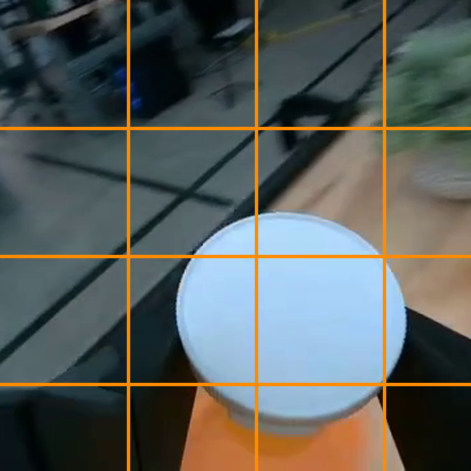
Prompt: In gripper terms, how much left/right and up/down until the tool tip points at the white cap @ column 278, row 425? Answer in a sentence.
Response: The sideways and vertical offset from the gripper's axis to the white cap @ column 278, row 425 is 0.4cm to the left and 0.3cm down.

